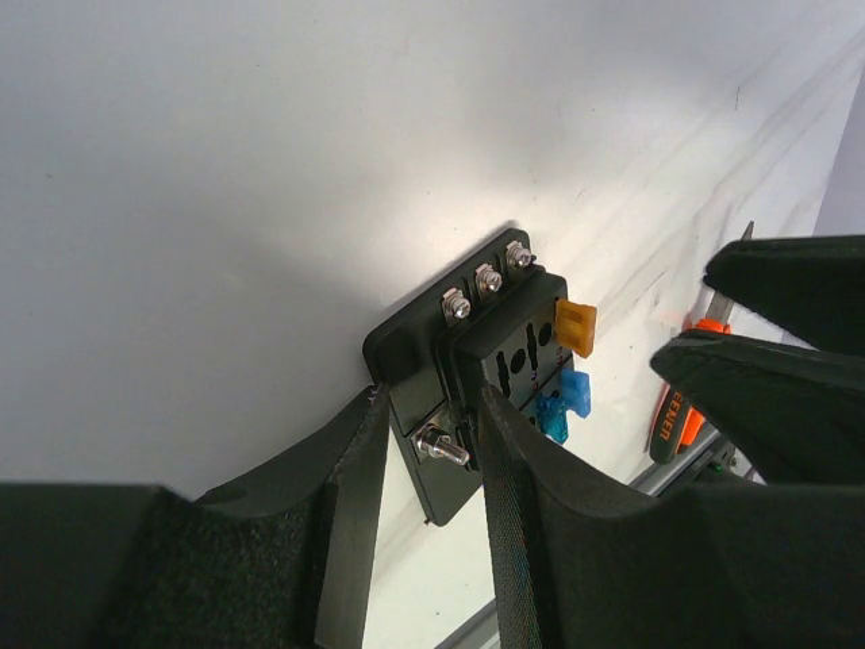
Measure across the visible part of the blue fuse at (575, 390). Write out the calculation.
Actual size: about 1.4 cm
Edges: (575, 372), (575, 413)
Size in pixels = 413 - 372 = 41 px
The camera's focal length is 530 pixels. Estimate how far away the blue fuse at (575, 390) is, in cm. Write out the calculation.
Depth = focal length * actual size / size in pixels = 530 * 1.4 / 41 = 18.1 cm
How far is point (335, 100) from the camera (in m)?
0.11
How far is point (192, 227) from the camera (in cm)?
10.0
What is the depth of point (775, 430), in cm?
10.6
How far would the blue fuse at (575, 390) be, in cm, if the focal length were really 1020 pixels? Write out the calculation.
Depth = focal length * actual size / size in pixels = 1020 * 1.4 / 41 = 34.8 cm
